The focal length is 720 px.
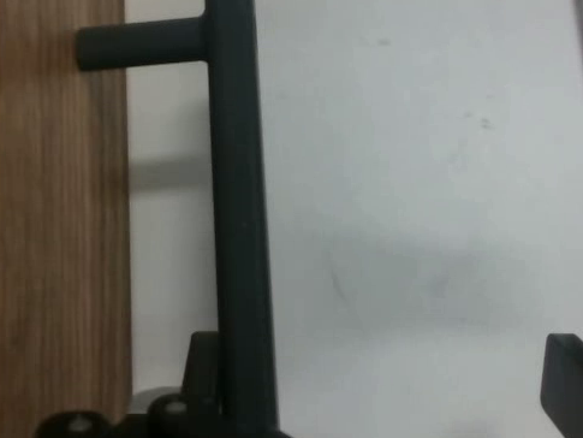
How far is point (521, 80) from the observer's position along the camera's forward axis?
28.1 centimetres

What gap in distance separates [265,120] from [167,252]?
6.5 cm

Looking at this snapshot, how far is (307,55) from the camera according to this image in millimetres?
293

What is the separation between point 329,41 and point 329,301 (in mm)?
104

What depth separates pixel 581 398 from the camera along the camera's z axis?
0.154 meters

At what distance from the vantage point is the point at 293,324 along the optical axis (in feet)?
0.887

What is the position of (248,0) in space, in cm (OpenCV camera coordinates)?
(-1.1, -5.6, 18.8)

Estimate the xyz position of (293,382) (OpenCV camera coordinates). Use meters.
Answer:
(0.001, 0.060, 0.266)

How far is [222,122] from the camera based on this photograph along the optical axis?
0.178 metres

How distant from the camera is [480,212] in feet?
0.892

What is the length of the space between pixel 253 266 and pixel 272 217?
4.40 inches

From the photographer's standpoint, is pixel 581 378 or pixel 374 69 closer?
pixel 581 378

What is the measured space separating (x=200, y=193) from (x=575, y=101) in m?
0.145

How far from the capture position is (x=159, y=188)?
11.29 inches

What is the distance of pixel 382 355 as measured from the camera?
0.265m

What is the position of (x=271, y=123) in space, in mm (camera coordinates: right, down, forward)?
(-8, -38, 288)

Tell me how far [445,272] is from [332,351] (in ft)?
0.165

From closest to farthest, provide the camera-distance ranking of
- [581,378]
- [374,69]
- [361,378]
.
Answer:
[581,378]
[361,378]
[374,69]

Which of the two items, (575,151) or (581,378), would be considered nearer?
(581,378)

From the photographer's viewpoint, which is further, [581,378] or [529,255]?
[529,255]

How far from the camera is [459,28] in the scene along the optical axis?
0.289 metres

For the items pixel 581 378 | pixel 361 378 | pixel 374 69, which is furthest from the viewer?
pixel 374 69

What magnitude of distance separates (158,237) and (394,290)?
0.093m
